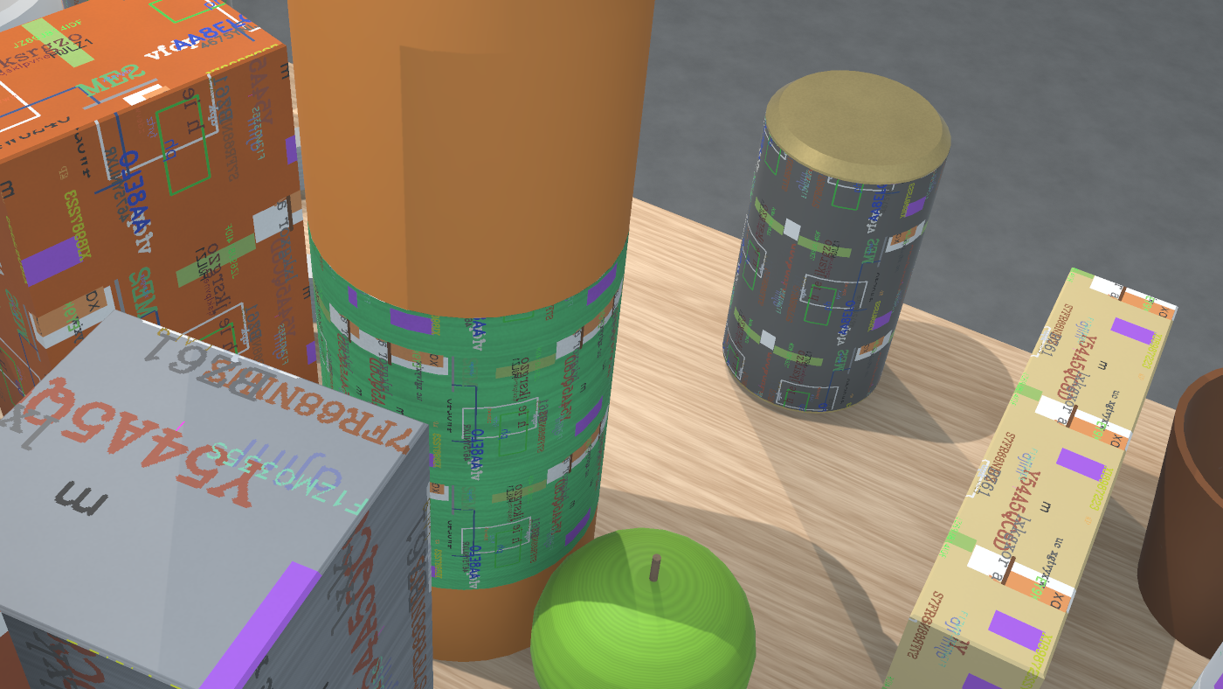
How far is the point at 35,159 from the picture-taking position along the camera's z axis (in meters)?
0.384

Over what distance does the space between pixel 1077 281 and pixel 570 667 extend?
0.222 metres

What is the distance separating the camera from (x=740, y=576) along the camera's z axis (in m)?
0.492

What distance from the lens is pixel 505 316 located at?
352 millimetres

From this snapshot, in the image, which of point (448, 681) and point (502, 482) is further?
point (448, 681)

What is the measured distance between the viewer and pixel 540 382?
0.375 m

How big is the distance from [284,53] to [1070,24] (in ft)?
7.437

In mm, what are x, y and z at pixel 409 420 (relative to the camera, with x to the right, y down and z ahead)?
(-39, 14, 266)

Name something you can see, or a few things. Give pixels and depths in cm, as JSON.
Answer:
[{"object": "box", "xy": [1037, 497], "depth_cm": 40.7}]

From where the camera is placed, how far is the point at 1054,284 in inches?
75.97

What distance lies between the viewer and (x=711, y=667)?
402 millimetres

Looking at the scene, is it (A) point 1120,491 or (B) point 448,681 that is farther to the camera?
(A) point 1120,491

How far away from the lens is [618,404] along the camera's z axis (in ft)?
1.797

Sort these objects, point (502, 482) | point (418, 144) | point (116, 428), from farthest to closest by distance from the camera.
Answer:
point (502, 482)
point (418, 144)
point (116, 428)

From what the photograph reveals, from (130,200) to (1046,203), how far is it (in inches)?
72.26

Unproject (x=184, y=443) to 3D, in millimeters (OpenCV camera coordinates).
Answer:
(-79, 18, 258)

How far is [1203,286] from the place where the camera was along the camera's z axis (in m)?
1.953

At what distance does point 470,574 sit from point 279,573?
0.189 meters
